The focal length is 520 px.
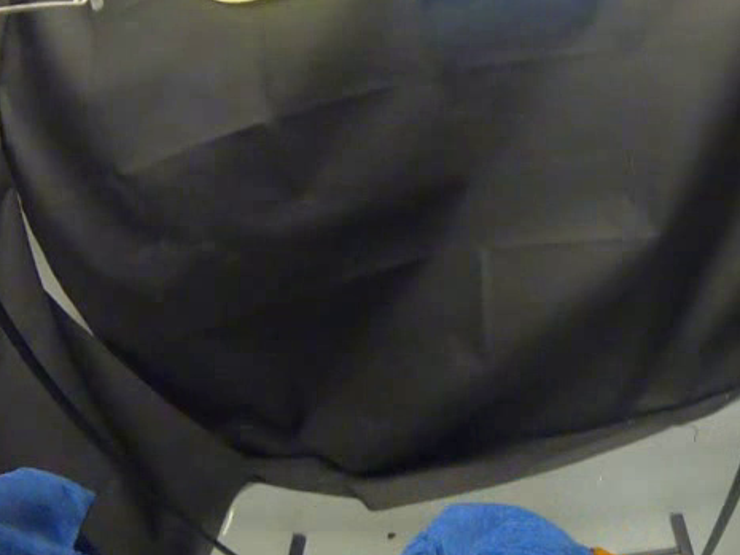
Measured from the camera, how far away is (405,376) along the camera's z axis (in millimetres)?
1020

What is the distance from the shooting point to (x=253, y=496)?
1244 millimetres

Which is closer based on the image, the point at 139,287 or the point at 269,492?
the point at 139,287

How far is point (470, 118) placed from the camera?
79.6cm

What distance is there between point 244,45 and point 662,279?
0.929 m

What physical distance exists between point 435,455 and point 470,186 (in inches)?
27.21

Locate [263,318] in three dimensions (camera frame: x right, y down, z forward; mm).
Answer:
(-218, 86, 1005)

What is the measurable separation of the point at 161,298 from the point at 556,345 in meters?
0.825

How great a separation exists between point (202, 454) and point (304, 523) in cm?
32.0

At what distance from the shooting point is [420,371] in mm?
1010

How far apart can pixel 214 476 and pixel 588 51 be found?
1326 mm

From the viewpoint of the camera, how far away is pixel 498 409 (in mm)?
1031

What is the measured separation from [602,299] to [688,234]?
21.7cm

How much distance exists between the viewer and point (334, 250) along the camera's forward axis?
3.012ft

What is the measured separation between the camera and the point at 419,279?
0.924 meters

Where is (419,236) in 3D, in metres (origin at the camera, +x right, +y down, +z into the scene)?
(0.084, -0.081, 0.889)

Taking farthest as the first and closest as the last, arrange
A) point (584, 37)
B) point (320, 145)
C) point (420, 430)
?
1. point (420, 430)
2. point (320, 145)
3. point (584, 37)

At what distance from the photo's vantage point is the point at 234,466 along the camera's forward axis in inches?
49.35

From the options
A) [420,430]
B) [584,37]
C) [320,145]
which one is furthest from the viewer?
[420,430]

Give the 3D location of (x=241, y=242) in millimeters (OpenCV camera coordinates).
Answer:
(-248, -76, 938)

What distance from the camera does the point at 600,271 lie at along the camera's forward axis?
844 millimetres

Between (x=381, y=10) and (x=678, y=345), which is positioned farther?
(x=678, y=345)
